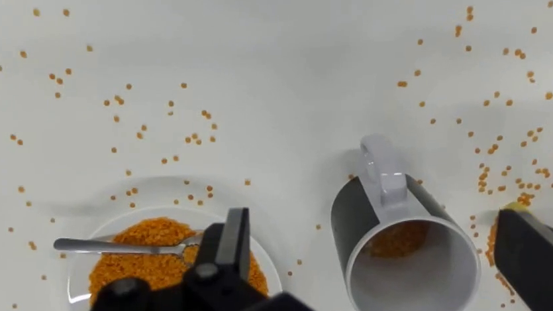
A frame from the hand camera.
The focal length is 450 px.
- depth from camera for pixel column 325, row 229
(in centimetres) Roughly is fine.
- ~39 centimetres.
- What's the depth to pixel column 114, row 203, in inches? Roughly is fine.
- ~15 inches.
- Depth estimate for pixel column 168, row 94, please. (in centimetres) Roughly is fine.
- ~35 centimetres.
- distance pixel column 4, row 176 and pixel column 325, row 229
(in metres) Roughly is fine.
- ~0.27 metres.
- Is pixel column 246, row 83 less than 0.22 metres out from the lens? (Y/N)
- N.
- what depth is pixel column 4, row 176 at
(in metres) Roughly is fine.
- ~0.37 metres.
